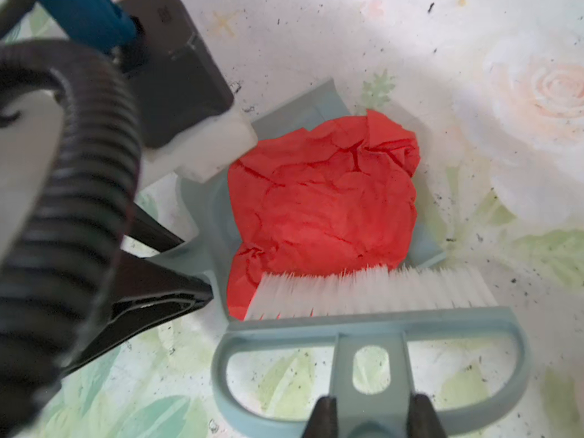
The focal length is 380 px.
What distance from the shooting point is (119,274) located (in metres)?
0.161

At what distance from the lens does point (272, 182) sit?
7.99 inches

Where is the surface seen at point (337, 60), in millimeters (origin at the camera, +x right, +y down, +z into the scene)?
(32, -100, 251)

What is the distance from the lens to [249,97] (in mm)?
269

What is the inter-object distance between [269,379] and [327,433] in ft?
0.464

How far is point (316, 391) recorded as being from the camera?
19.8 centimetres

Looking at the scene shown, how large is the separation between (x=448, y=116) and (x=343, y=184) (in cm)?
7.8

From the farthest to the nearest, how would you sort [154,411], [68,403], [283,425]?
1. [68,403]
2. [154,411]
3. [283,425]

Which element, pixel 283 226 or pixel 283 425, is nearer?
pixel 283 425

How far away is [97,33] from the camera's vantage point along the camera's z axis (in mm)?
105

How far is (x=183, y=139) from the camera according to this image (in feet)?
0.407

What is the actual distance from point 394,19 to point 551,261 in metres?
0.176

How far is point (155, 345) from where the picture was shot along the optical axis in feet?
0.796

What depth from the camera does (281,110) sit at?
0.256 metres

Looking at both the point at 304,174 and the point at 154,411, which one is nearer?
the point at 304,174

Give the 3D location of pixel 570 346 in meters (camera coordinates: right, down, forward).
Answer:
(0.130, 0.056, 0.155)

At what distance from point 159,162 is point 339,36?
181 millimetres

